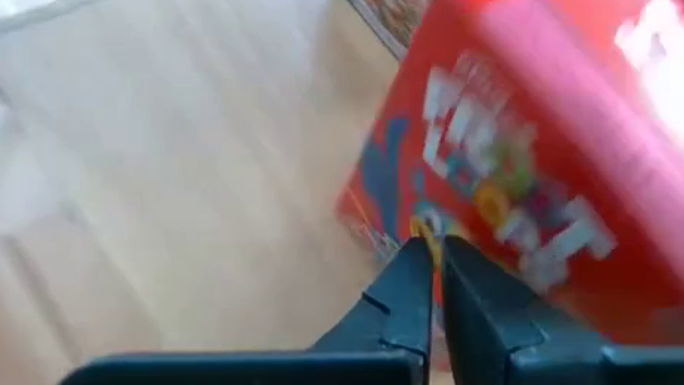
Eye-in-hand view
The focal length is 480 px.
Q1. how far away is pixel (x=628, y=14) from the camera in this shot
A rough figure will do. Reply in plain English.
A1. The camera's distance to pixel (x=628, y=14) comes out to 76 millimetres.

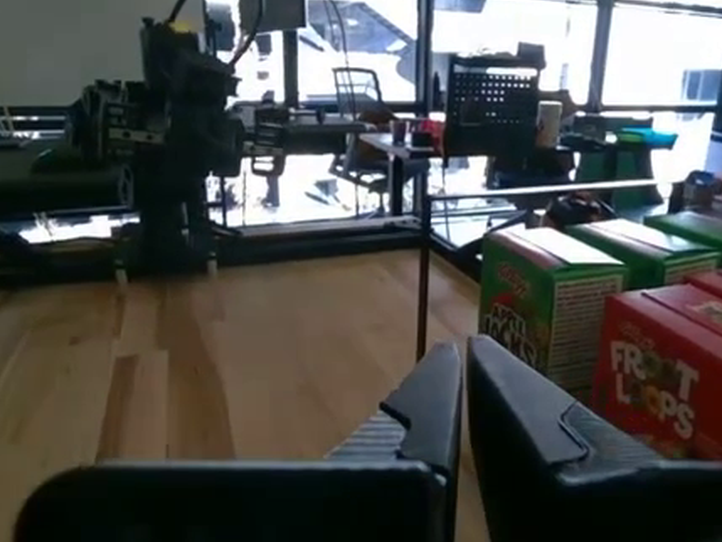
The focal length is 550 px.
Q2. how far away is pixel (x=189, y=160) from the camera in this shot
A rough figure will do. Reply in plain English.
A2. The camera's distance to pixel (x=189, y=160) comes out to 548 millimetres.

